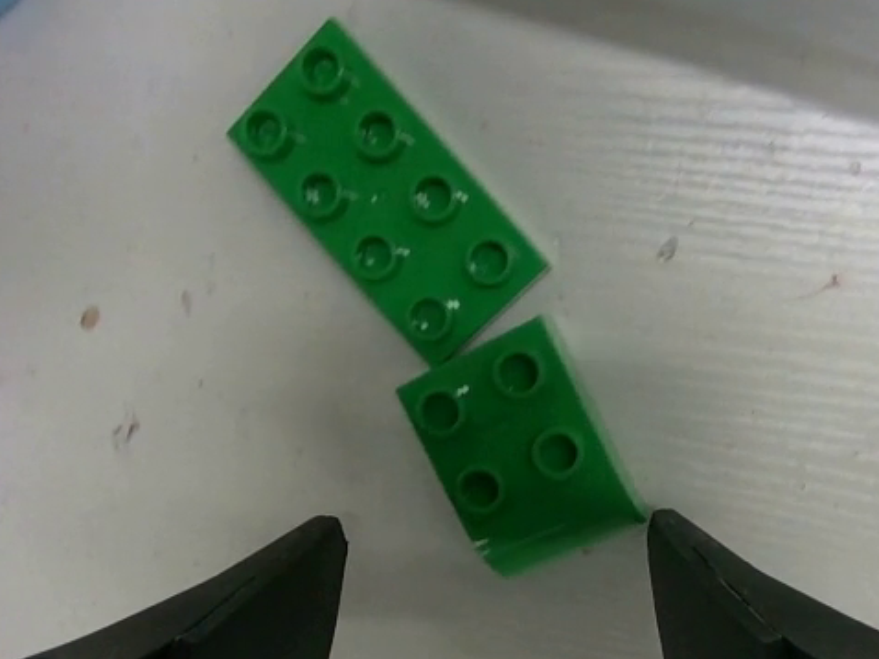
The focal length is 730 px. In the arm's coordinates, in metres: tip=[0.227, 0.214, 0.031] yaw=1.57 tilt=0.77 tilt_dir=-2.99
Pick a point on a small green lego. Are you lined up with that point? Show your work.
Small green lego: at (517, 444)
Spot straight below the gripper: (495, 528)
Error right in the image ≈ 0.005 m
Error up in the image ≈ 0.018 m
Image right, in the arm's axes = (cos(yaw), sin(yaw)) = (cos(1.57), sin(1.57)) = (0.001, 1.000)
Image up, in the arm's axes = (-sin(yaw), cos(yaw)) = (-1.000, 0.001)
Move = error right × image right + error up × image up = 0.005 × (0.001, 1.000) + 0.018 × (-1.000, 0.001) = (-0.018, 0.005) m
Target = tip + move = (0.227, 0.214) + (-0.018, 0.005) = (0.209, 0.219) m
Distance to move = √((-0.018)² + 0.005²) = 0.019 m
Lined up (within 0.02 m)? 0.019 < 0.02, so yes
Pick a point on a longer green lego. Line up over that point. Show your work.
Longer green lego: at (385, 205)
Spot straight below the gripper: (495, 528)
Error right in the image ≈ -0.021 m
Error up in the image ≈ 0.065 m
Image right, in the arm's axes = (cos(yaw), sin(yaw)) = (cos(1.57), sin(1.57)) = (0.001, 1.000)
Image up, in the arm's axes = (-sin(yaw), cos(yaw)) = (-1.000, 0.001)
Move = error right × image right + error up × image up = -0.021 × (0.001, 1.000) + 0.065 × (-1.000, 0.001) = (-0.065, -0.021) m
Target = tip + move = (0.227, 0.214) + (-0.065, -0.021) = (0.162, 0.193) m
Distance to move = √((-0.065)² + (-0.021)²) = 0.068 m
Lined up before moving (within 0.02 m)? 0.068 ≥ 0.02, so no
